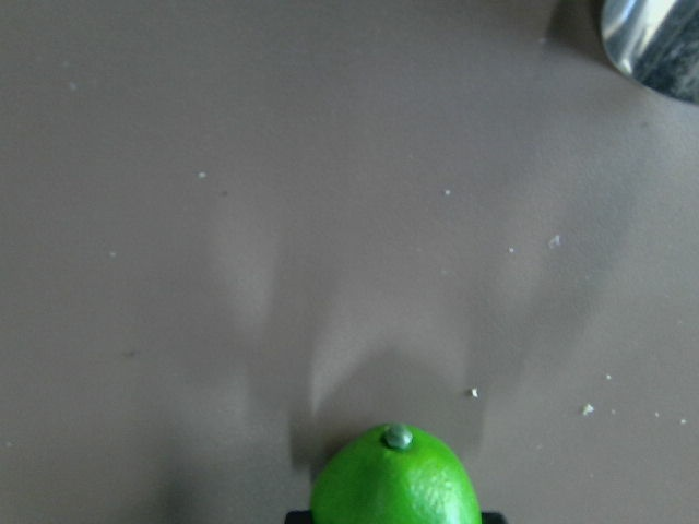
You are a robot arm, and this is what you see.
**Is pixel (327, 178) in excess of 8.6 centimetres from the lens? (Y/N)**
Y

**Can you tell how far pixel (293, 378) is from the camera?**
Roughly 15.9 centimetres from the viewpoint.

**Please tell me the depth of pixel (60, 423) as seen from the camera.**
15.8 centimetres or so.

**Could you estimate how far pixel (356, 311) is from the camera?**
The camera is 15.3 centimetres from pixel (356, 311).

